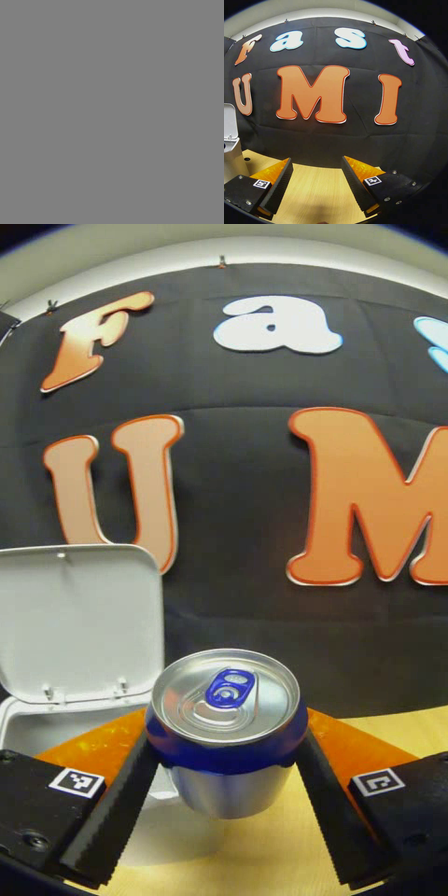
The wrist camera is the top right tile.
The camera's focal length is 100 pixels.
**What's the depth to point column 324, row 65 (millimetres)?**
438 millimetres

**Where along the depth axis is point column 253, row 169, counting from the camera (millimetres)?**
344 millimetres

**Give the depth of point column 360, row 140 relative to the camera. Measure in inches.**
19.7 inches

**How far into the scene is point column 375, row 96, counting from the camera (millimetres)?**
461 millimetres

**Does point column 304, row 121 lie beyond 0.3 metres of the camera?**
yes

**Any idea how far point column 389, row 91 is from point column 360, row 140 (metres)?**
0.328 metres

